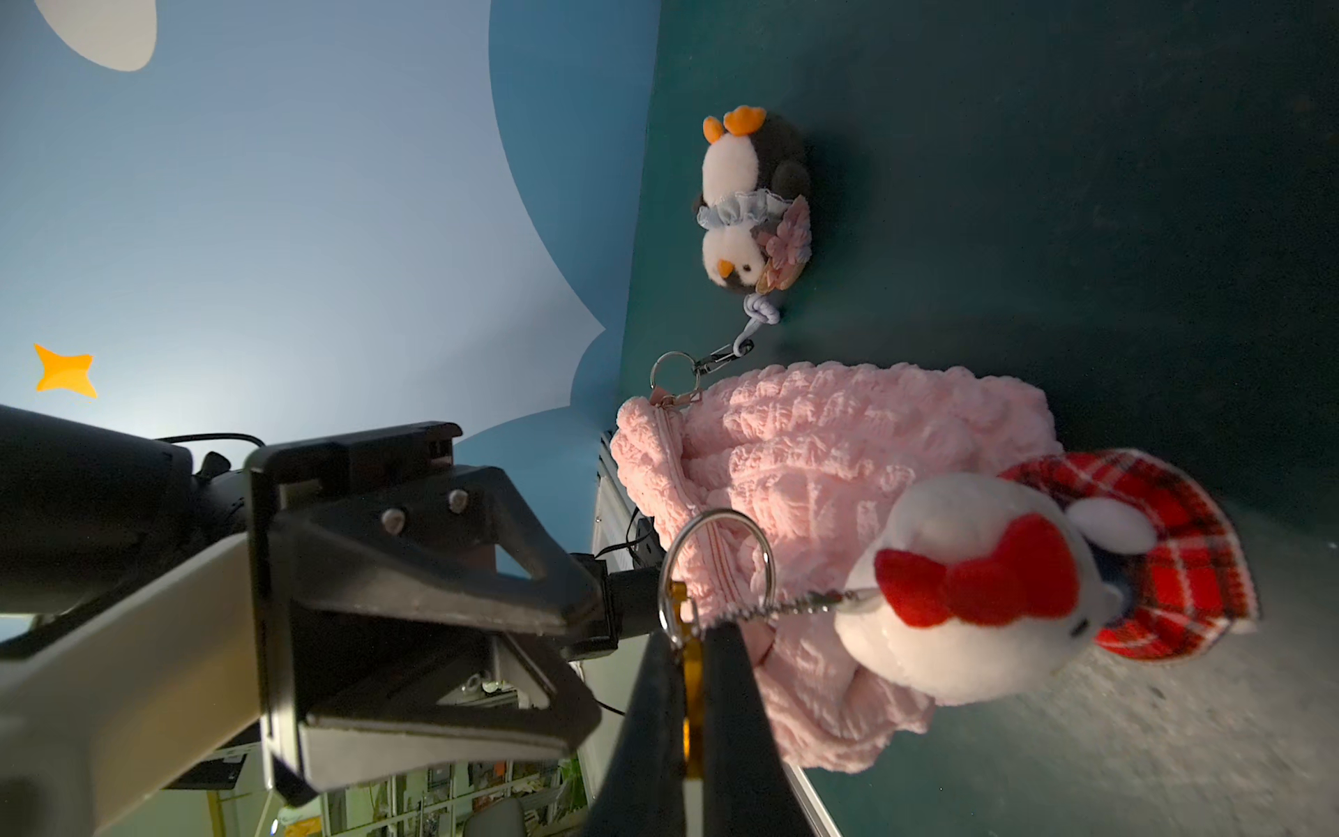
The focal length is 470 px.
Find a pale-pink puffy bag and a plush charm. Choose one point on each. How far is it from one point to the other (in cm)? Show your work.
Pale-pink puffy bag: at (802, 446), depth ≈ 22.6 cm
Plush charm: at (755, 176), depth ≈ 29.1 cm
Offset in the image plane ≈ 15.0 cm
Depth offset = 29.1 - 22.6 = 6.5 cm
Total distance = √(offset in the image plane² + depth offset²) = √(15.0² + 6.5²) = 16.3 cm
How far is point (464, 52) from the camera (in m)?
0.55
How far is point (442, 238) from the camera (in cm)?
61.8
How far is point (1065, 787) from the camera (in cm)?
18.3
